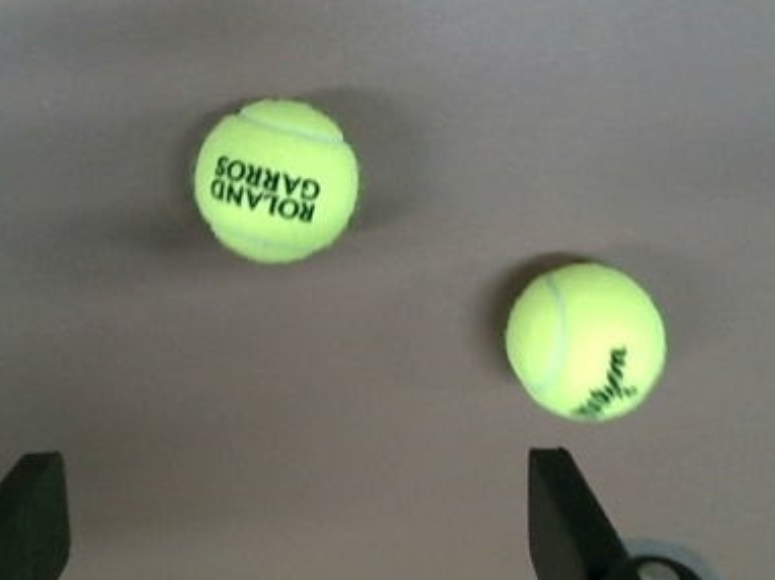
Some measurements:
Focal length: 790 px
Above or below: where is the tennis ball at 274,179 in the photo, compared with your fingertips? Above
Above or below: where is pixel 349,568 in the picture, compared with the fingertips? Below
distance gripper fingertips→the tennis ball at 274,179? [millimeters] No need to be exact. Roughly 154 mm
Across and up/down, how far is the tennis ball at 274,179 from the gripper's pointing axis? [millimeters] Left by 17 mm, up by 42 mm
